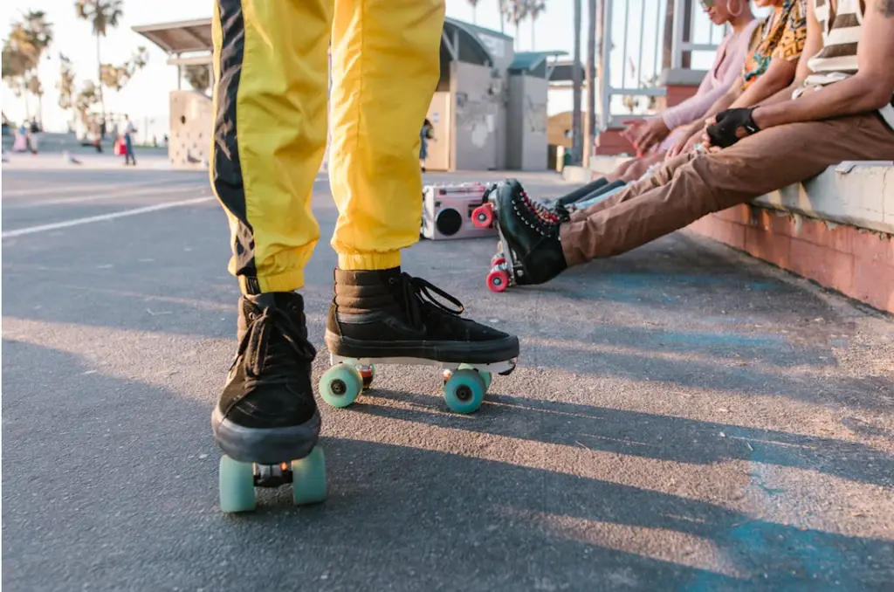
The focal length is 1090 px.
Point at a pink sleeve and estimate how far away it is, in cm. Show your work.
Pixel: (706, 86)
Edges: (672, 128), (756, 19)
Apparent size = sqrt((756 - 672)^2 + (128 - 19)^2) = 138 px
Actual size: about 43.9 cm
Depth = focal length * actual size / apparent size = 1090 * 43.9 / 138 = 346.7 cm
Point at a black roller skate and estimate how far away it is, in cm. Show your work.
Pixel: (409, 337)
Edges: (328, 320), (514, 362)
Apparent size = sqrt((514 - 328)^2 + (362 - 320)^2) = 191 px
Actual size: about 31.6 cm
Depth = focal length * actual size / apparent size = 1090 * 31.6 / 191 = 180.3 cm
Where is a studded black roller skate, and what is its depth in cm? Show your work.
Pixel: (524, 238)
Edges: (520, 183), (527, 285)
Apparent size = sqrt((527 - 520)^2 + (285 - 183)^2) = 102 px
Actual size: about 22.5 cm
Depth = focal length * actual size / apparent size = 1090 * 22.5 / 102 = 240.4 cm
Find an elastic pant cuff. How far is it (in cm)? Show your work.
Pixel: (272, 283)
Edges: (238, 286), (303, 279)
Apparent size = sqrt((303 - 238)^2 + (286 - 279)^2) = 65 px
Actual size: about 9.7 cm
Depth = focal length * actual size / apparent size = 1090 * 9.7 / 65 = 162.7 cm
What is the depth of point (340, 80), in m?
1.80
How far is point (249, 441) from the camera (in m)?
1.56
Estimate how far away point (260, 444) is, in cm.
156.1
